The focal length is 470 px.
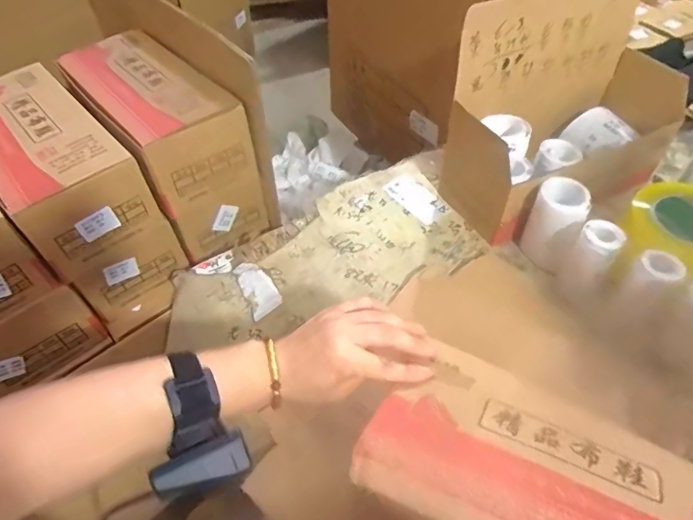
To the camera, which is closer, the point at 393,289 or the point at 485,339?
the point at 485,339

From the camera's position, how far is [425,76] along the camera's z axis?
146.3 centimetres

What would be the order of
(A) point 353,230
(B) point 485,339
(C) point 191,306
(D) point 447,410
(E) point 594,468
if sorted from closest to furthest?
(E) point 594,468 < (D) point 447,410 < (B) point 485,339 < (C) point 191,306 < (A) point 353,230

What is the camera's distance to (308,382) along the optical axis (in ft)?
1.28

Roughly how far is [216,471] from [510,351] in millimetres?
330

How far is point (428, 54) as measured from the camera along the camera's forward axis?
1426 mm

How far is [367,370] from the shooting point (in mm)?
387

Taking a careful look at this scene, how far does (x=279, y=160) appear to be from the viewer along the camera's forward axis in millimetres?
1228

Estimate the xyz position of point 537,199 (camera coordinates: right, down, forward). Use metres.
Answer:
(0.234, -0.074, 0.581)

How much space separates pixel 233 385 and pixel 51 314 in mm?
287

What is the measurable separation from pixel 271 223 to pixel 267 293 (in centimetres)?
16.2

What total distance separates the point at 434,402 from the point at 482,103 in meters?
0.43

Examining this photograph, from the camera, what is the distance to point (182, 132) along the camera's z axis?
1.755ft

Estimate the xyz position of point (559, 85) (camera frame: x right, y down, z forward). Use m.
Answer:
(0.305, -0.251, 0.677)

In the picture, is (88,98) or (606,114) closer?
(88,98)

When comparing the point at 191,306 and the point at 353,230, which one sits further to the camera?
the point at 353,230

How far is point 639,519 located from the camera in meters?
0.29

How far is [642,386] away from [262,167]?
0.52 m

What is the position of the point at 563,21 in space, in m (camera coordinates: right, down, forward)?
(0.281, -0.309, 0.610)

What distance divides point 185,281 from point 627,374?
524 mm

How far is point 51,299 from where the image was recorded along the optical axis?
53.7cm

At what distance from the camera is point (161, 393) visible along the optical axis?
1.155ft

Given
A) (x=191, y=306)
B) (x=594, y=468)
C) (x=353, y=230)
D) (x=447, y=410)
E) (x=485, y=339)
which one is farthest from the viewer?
(x=353, y=230)
